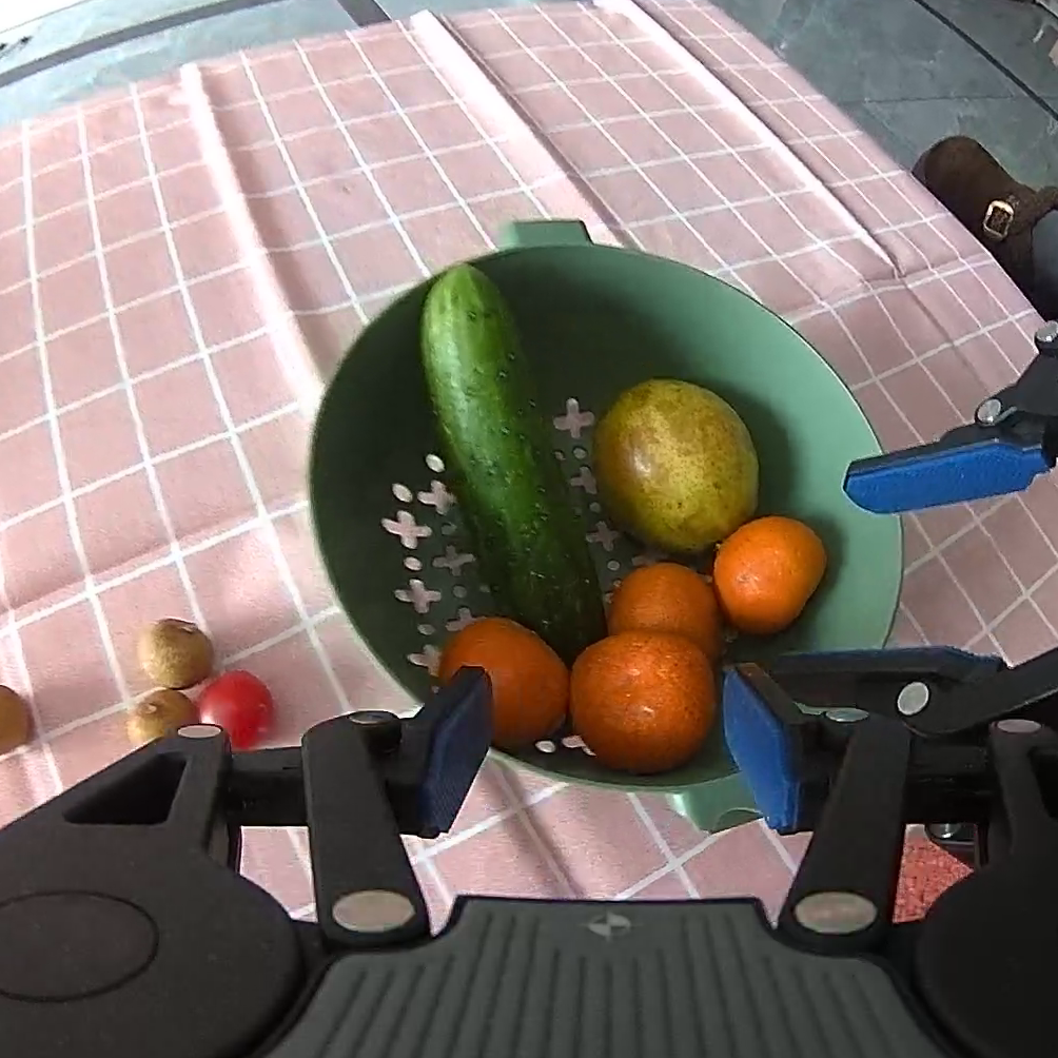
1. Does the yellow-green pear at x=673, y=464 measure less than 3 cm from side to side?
No
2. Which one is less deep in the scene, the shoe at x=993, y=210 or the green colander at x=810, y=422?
The green colander is nearer the lens.
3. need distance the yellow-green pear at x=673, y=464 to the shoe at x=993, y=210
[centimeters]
It comes to 59.1 cm.
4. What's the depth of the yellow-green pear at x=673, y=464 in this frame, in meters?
Looks like 0.277 m.
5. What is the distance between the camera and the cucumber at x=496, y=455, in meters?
The cucumber at x=496, y=455 sits about 0.251 m away.
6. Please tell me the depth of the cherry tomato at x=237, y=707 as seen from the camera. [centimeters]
About 23.5 cm from the camera.
